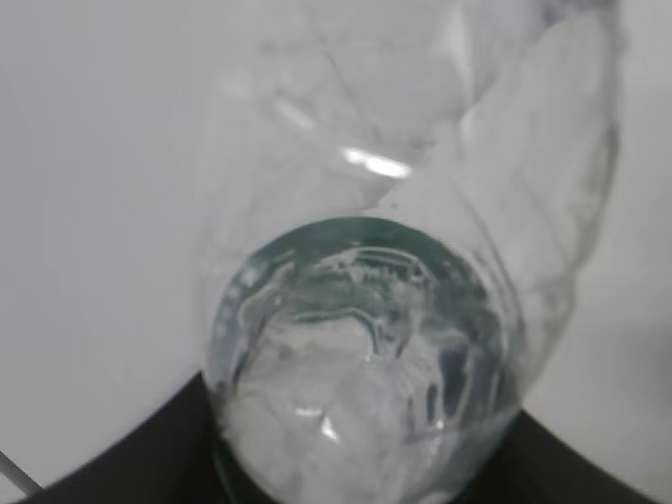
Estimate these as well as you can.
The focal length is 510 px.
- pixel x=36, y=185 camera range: 0.321 m
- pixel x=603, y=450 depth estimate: 0.206 m
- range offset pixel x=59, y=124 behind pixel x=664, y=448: 0.125 m
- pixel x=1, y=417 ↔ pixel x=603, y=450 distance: 0.336 m
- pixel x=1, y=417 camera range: 0.323 m
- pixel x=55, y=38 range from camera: 0.316 m
